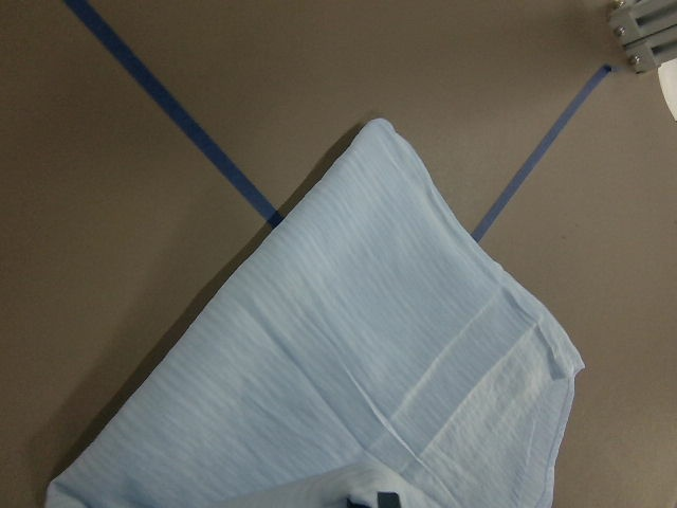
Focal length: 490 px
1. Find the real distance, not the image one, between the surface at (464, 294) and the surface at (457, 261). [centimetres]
2.7 centimetres or so.
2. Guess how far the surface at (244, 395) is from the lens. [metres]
Around 0.308 metres.
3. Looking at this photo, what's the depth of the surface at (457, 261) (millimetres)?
Around 387 millimetres.
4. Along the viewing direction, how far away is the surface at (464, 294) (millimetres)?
That's 389 millimetres.
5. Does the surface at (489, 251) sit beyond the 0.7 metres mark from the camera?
no
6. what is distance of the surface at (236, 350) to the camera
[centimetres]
30.6 centimetres or so.
